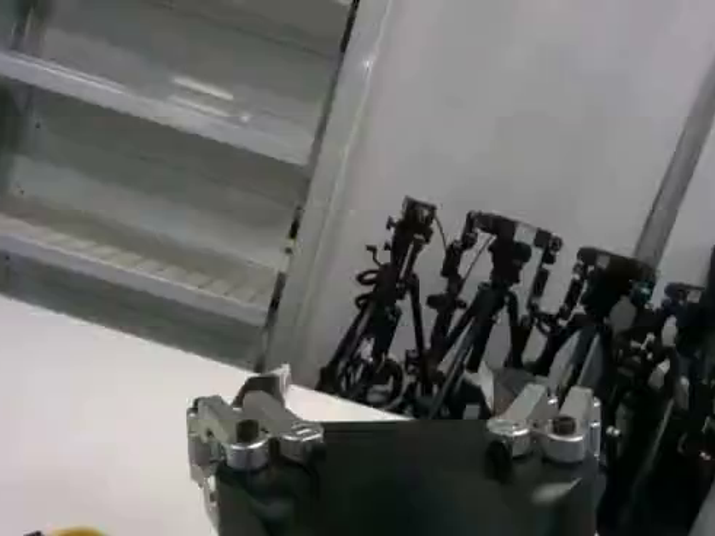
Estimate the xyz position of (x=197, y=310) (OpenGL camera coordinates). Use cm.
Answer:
(-47.1, -12.7, -143.8)

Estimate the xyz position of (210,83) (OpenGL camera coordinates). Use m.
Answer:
(-0.416, 0.520, -1.390)

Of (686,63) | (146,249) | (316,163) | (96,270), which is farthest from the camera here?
(686,63)

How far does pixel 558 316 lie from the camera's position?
1357 mm

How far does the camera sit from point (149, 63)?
1.388 metres

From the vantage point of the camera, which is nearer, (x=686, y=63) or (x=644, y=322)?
(x=644, y=322)

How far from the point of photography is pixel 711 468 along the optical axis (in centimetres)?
112.5

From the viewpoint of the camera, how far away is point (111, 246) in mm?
1229

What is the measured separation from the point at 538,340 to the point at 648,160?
711mm

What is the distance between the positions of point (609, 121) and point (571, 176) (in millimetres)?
207

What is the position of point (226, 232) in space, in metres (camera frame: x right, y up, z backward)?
(-0.382, 0.103, -1.430)

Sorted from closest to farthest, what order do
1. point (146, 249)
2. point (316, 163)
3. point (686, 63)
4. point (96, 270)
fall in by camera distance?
point (316, 163), point (96, 270), point (146, 249), point (686, 63)

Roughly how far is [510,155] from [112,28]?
4.026 ft

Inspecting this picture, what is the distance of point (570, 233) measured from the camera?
1.585m

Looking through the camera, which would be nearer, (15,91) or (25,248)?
(25,248)

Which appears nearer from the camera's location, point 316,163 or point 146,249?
point 316,163

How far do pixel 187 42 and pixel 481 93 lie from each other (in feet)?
2.896

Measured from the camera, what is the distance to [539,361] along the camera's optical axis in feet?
4.485

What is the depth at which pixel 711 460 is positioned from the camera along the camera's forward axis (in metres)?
1.092

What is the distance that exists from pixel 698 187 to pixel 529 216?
22.29 inches

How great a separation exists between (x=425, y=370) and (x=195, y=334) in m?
0.699

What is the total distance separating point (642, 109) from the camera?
1506 millimetres

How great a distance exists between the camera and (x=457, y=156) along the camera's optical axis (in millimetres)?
1548
